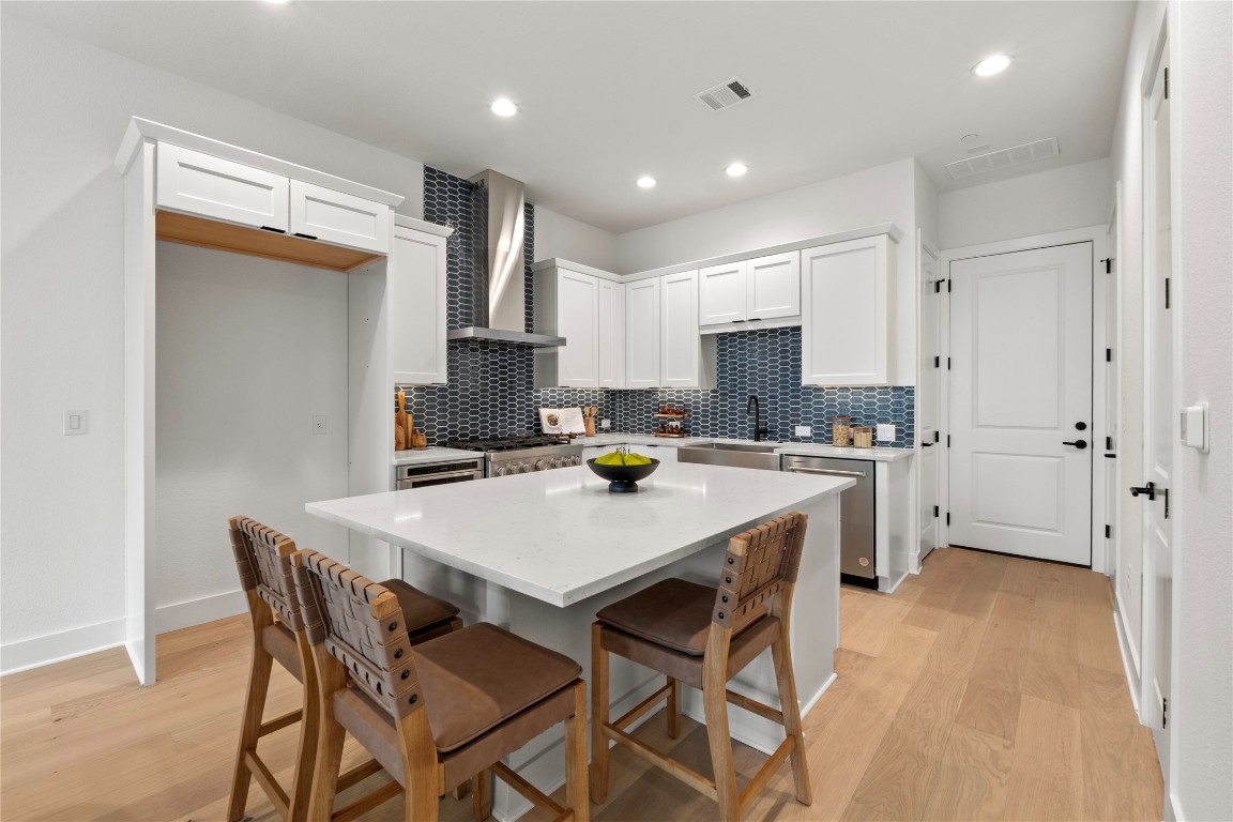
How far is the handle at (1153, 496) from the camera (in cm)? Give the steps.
Opposite edges: (1129, 488), (1169, 516)
Real size ≈ 17.7 cm
Size in the image = √((1169 - 1129)² + (516 - 488)²) = 49 px
Focal length ≈ 510 px
Distance from the camera = focal length × real size / size in the image = 510 × 17.7 / 49 = 184.2 cm
